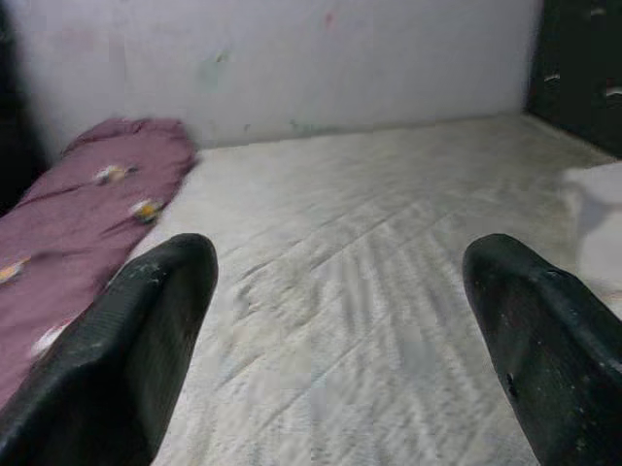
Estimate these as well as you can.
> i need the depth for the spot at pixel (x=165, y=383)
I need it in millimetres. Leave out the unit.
74
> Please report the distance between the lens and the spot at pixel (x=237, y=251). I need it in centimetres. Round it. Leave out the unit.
84
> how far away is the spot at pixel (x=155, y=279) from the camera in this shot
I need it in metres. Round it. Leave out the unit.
0.07
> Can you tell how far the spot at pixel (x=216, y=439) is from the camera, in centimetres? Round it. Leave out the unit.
48
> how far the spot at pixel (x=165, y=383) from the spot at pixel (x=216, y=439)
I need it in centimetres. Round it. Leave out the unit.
48
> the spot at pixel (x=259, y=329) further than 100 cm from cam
no
